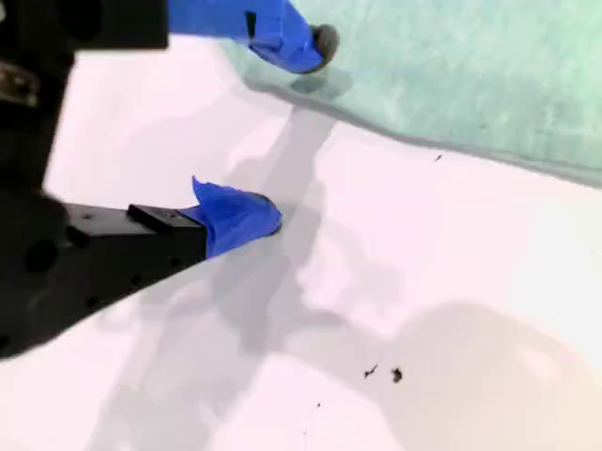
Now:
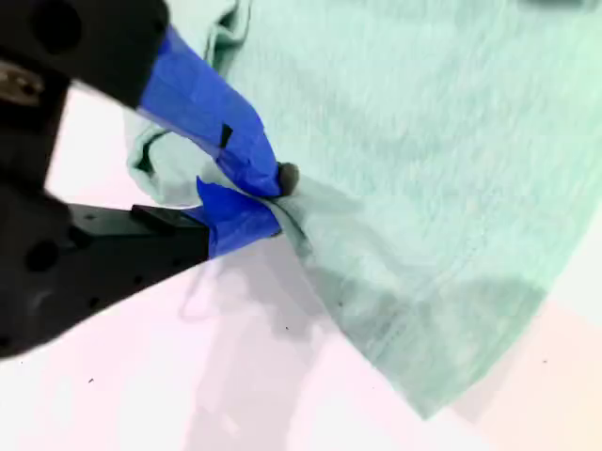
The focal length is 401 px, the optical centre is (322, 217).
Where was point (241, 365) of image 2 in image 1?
[186, 319]
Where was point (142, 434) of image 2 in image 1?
[27, 396]
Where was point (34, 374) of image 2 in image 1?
out of view
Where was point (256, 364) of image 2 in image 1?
[205, 318]
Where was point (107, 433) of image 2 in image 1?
out of view
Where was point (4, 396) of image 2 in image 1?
out of view
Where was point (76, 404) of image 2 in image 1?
out of view
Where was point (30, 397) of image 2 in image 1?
out of view
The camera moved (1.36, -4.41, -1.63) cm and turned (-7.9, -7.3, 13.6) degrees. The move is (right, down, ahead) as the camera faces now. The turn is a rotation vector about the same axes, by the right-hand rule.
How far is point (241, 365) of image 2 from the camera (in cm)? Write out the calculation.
Same point in image 1: (186, 319)
Lens distortion: too large to triangulate
Depth by eye ~ 18.6 cm
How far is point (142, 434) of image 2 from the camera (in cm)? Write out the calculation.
Same point in image 1: (27, 396)
Lens distortion: too large to triangulate
Depth by eye ~ 22.3 cm
